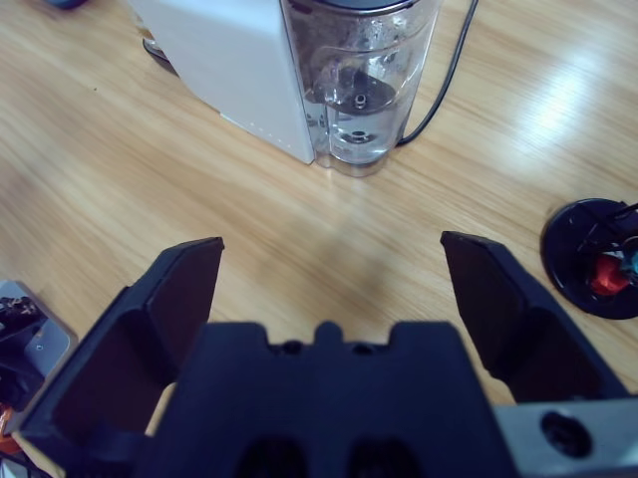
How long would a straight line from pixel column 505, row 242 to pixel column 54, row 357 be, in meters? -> Around 0.430 m.
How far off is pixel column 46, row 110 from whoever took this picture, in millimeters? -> Approximately 358 mm.
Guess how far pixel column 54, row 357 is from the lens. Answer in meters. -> 0.266 m or so.
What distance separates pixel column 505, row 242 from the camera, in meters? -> Estimated at 0.275 m.
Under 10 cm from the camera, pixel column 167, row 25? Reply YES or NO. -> NO
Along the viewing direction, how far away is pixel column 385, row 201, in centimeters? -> That's 29.4 cm.
